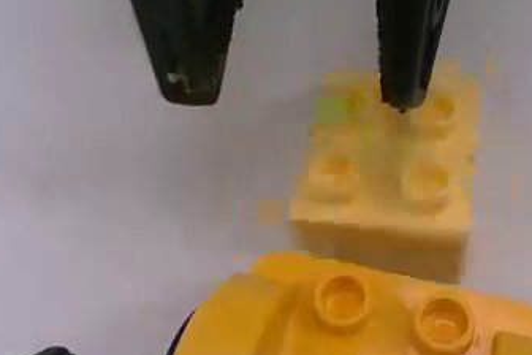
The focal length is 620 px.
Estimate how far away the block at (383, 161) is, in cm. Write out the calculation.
True size ≈ 3.1 cm
Edge pixels: (309, 146), (471, 179)
Apparent size = √((471 - 309)² + (179 - 146)²) = 165 px
Distance = focal length · true size / apparent size = 620 · 3.1 / 165 = 11.6 cm
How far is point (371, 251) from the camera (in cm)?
11.3
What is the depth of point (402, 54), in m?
0.087
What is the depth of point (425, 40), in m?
0.088
